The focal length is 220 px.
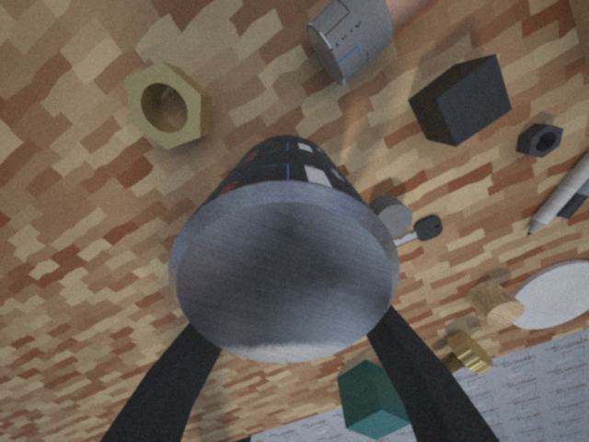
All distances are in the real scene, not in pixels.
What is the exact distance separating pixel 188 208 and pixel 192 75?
0.090 metres

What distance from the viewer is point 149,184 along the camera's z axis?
16.4 cm

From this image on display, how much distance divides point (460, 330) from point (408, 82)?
0.262 metres

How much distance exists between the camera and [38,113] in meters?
0.141

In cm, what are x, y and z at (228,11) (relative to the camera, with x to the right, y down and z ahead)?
(-3.6, -11.4, 12.1)

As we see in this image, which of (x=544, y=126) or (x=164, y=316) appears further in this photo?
(x=164, y=316)

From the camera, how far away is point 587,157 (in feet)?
0.520

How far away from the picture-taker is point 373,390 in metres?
0.241

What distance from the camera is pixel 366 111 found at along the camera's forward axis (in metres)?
0.145

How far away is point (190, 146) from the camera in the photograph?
6.00 inches

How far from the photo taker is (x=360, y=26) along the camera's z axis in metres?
0.100

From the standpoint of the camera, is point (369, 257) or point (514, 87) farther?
point (514, 87)

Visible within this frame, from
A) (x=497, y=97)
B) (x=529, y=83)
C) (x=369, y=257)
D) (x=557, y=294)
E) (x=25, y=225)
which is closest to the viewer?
(x=369, y=257)

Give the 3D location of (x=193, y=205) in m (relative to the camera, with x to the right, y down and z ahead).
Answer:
(-0.078, -0.012, 0.172)

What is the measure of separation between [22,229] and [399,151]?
0.976 ft

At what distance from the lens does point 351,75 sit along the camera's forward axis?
0.116m

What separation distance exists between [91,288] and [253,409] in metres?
0.267
